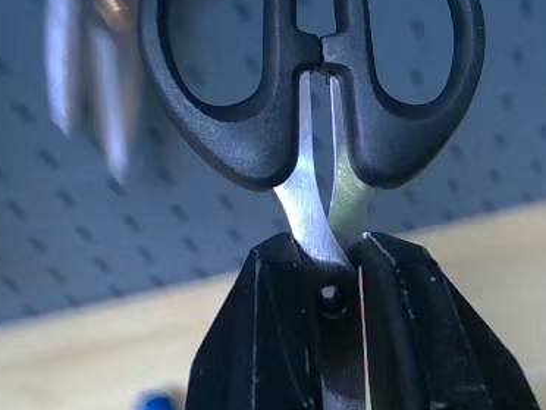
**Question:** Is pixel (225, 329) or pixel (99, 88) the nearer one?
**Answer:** pixel (225, 329)

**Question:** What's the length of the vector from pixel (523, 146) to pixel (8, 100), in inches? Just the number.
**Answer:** 9.8

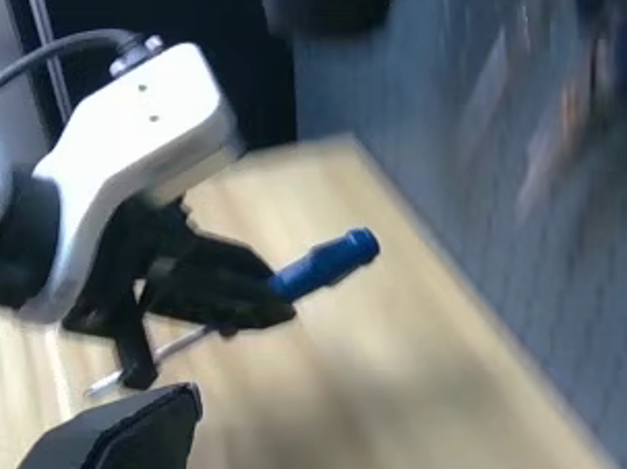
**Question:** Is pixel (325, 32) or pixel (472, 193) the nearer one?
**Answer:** pixel (325, 32)

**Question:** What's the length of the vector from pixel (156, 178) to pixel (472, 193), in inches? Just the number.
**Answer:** 8.4

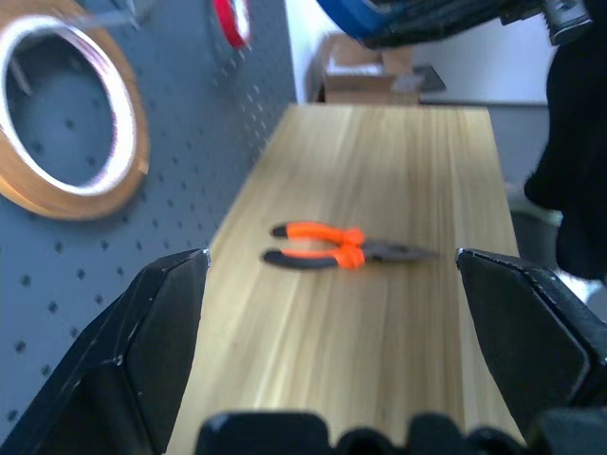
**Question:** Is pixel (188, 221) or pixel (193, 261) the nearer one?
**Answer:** pixel (193, 261)

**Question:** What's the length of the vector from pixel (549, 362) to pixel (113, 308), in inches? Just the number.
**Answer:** 3.2

